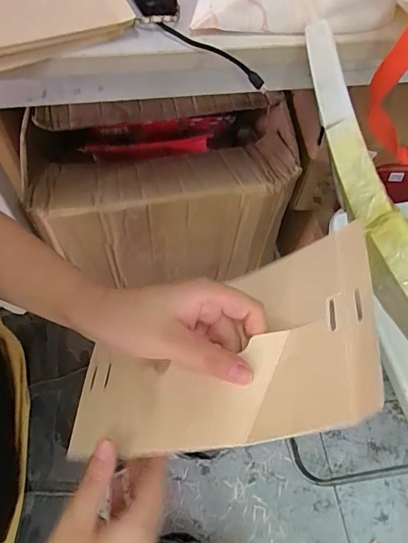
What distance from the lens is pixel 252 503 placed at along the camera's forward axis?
892 mm

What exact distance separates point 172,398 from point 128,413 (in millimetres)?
47

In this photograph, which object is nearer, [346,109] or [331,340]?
[331,340]

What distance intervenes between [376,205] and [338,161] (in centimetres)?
5.3

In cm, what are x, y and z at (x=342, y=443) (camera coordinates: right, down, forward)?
(28.7, 35.5, 96.1)

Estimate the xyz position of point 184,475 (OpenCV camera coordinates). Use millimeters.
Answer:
(-44, 411, 913)

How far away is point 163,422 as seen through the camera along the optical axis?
0.305m

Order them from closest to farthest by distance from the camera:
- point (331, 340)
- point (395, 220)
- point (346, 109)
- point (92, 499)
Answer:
point (331, 340), point (92, 499), point (395, 220), point (346, 109)

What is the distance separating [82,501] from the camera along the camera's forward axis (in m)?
0.281

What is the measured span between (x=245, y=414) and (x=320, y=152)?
0.602 metres

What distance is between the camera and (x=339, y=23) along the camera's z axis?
0.456 m

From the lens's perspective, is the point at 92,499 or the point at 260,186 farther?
the point at 260,186

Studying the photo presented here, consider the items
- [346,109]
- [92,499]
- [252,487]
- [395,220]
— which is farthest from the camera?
[252,487]

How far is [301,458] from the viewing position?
3.096ft

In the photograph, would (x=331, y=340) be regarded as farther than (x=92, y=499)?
No

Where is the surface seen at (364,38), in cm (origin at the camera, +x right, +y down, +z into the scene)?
(17.5, -26.0, 46.3)

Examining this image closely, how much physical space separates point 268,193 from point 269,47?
0.319 meters

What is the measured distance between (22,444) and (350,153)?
388mm

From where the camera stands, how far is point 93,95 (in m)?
0.485

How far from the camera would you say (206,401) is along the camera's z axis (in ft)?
0.945

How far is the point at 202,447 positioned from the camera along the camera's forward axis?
0.914 ft

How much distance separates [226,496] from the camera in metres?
0.895

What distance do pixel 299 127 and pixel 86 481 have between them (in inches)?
27.80
